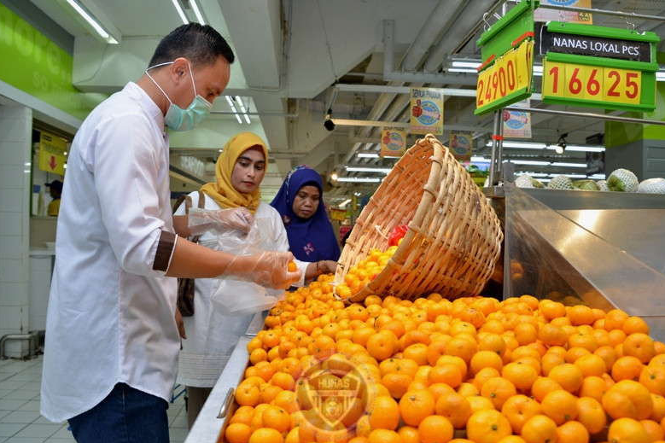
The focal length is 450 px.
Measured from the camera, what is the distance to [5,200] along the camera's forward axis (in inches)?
221

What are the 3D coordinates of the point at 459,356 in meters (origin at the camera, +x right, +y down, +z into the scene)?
(0.32, 0.34, 1.14)

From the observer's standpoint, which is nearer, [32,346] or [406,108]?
[32,346]

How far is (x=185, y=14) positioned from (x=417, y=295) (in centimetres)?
497

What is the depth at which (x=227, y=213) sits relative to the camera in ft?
7.24

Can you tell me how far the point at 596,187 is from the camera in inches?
108

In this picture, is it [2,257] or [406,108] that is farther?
[406,108]

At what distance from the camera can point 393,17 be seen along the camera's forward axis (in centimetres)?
696

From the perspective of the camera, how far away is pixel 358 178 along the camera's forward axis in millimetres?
18730

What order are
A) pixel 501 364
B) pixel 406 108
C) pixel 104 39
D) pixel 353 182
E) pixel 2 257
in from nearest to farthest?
pixel 501 364 → pixel 2 257 → pixel 104 39 → pixel 406 108 → pixel 353 182

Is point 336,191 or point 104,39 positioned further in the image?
point 336,191

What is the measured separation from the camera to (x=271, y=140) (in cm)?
1158

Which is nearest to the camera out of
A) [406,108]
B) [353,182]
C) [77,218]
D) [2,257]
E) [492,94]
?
[77,218]

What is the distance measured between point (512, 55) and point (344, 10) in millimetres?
5352

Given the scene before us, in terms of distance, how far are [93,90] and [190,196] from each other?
19.8ft

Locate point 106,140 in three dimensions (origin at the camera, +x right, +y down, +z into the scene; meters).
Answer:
(-0.64, -0.23, 1.26)

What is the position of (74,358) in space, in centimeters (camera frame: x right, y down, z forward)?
(-79, 42, 137)

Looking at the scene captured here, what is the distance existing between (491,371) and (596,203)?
161 cm

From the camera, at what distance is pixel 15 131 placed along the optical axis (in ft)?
18.5

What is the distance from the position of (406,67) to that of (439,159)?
20.2 ft

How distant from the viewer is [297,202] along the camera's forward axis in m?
3.06

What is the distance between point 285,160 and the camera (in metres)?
13.9

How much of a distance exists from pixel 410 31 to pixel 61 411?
6.99 meters
